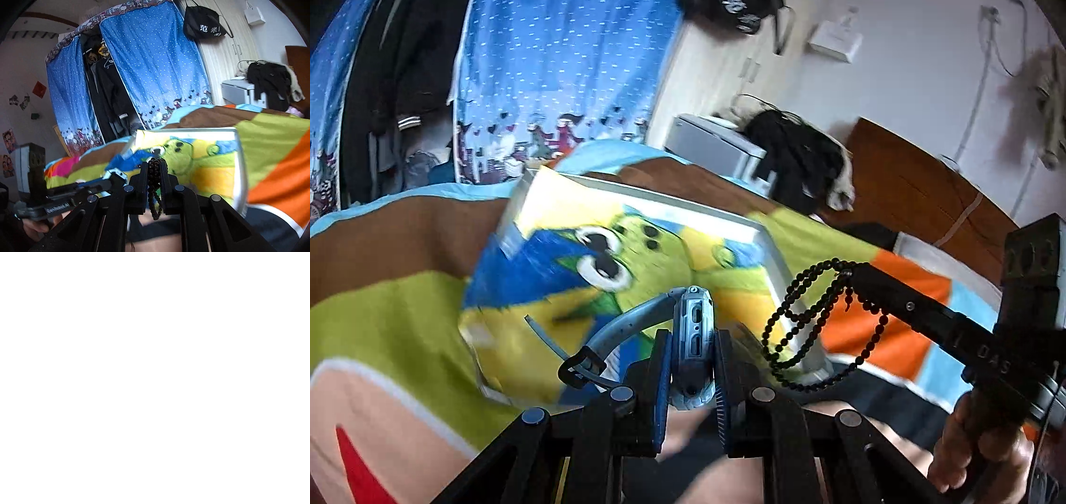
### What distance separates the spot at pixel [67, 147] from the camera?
1182mm

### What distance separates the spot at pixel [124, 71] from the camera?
844mm

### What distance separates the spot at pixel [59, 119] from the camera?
1085mm

